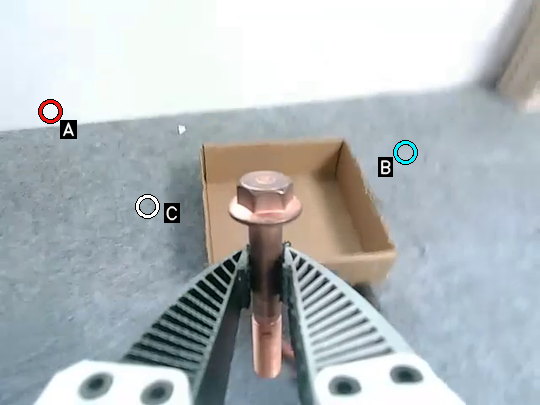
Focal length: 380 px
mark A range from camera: 445 mm
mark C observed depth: 391 mm
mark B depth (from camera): 483 mm
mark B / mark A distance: 430 mm
